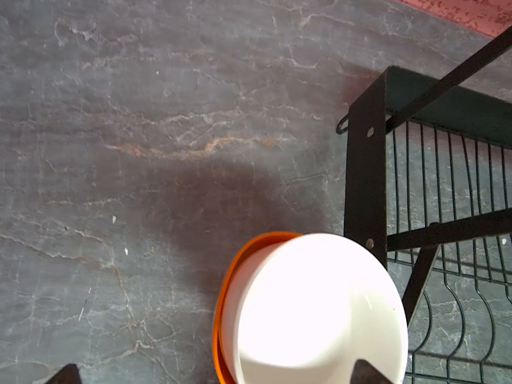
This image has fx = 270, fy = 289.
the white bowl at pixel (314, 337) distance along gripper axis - 6.6 centimeters
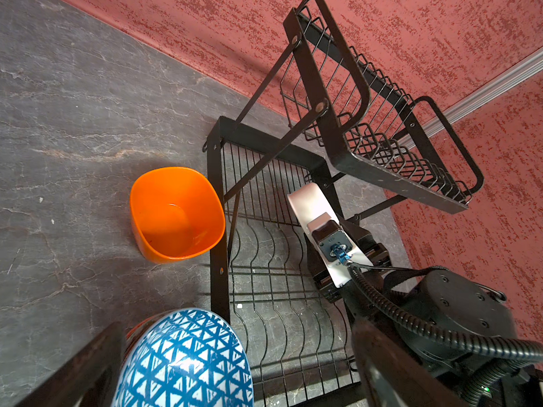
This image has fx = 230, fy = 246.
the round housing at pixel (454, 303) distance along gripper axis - 7.7 centimeters
